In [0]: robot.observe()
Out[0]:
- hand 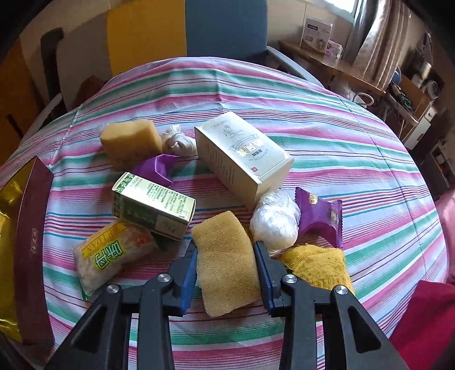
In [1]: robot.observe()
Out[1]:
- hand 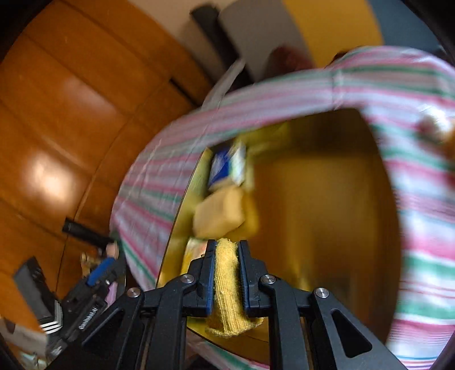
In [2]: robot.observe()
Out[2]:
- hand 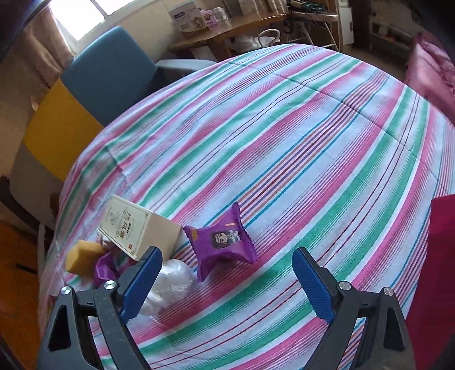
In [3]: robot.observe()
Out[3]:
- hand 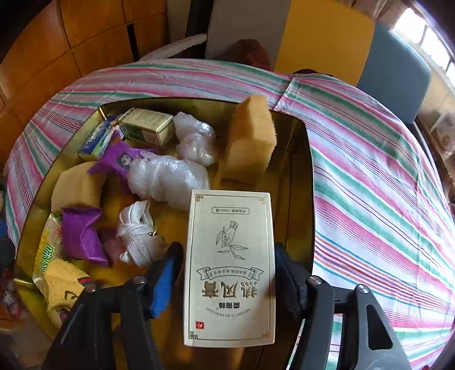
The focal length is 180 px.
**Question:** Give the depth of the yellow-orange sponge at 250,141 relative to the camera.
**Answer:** 12.4 cm

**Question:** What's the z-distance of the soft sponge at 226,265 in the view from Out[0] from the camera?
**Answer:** 9.6 cm

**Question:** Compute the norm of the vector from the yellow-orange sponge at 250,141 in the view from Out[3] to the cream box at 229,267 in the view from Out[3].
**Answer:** 8.7 cm

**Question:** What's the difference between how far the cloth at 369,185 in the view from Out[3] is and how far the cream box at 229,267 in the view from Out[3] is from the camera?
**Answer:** 10.5 cm

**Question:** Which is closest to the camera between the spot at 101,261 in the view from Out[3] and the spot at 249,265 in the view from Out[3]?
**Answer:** The spot at 249,265 in the view from Out[3]

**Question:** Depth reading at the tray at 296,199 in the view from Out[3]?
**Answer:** 14.7 cm

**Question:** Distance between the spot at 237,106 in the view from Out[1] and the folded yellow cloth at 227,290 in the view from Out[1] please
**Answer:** 44.8 cm

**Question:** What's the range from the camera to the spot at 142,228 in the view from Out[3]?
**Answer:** 12.6 cm

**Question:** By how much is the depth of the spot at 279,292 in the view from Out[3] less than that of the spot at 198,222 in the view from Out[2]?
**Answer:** 10.3 cm

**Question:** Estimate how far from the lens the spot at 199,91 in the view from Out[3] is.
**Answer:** 26.1 cm

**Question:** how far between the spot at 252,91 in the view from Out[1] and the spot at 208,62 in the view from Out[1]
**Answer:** 106.5 cm

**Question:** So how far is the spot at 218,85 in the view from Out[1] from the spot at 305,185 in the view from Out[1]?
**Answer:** 69.0 cm

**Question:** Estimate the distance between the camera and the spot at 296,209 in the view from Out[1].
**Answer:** 20.1 cm

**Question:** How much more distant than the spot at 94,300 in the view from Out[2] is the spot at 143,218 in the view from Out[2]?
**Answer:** 10.4 cm

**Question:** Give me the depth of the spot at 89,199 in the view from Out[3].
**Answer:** 13.5 cm

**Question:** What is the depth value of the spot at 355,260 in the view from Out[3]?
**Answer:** 14.9 cm

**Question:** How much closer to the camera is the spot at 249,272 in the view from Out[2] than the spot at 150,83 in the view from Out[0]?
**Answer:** 11.5 cm

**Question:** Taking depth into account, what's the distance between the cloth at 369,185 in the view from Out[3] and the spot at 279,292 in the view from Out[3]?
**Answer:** 22.5 cm

